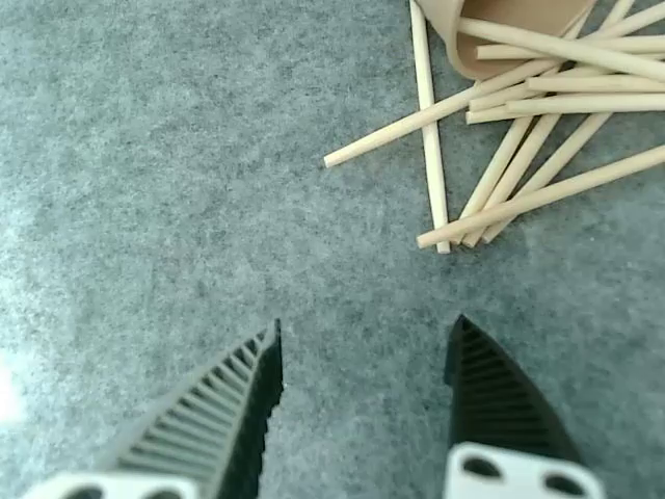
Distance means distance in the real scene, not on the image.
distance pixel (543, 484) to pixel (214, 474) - 5.1cm
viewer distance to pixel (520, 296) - 13.9cm
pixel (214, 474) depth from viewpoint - 7.7cm
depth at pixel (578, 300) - 13.7cm
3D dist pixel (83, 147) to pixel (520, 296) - 15.2cm
